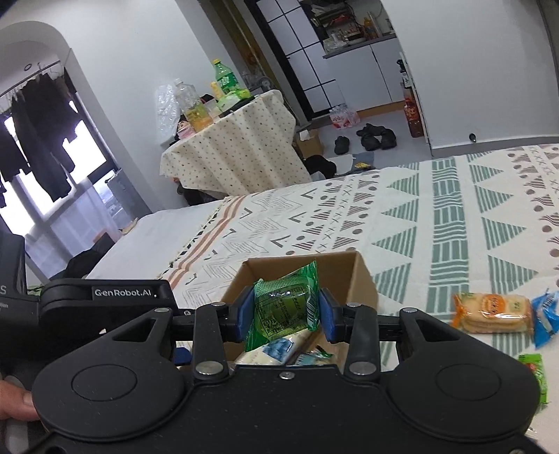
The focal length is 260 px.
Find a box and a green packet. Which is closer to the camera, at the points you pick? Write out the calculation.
Box: pixel (309, 147), depth ≈ 202.1 cm
Green packet: pixel (286, 303), depth ≈ 12.6 cm
Compare the depths: 12.6 < 202.1
Answer: green packet
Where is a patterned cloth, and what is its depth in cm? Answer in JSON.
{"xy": [245, 153], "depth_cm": 91.2}
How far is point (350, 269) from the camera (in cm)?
26.8
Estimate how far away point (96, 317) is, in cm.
10.9
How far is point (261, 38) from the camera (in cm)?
262.3
